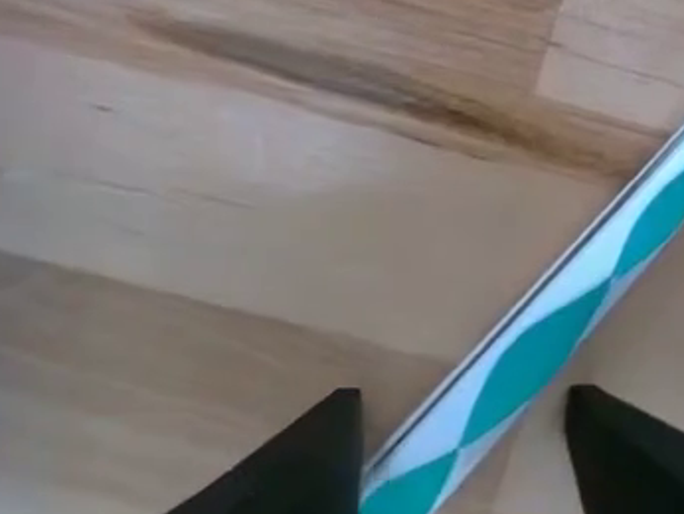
How far apart sideways are the gripper tips and the teal-and-white striped handle near (582, 283), and in what direction? Roughly is fine.
Right 13 mm

Tell me the distance between the camera and the teal-and-white striped handle near (582, 283). Roughly is fine.
92 mm

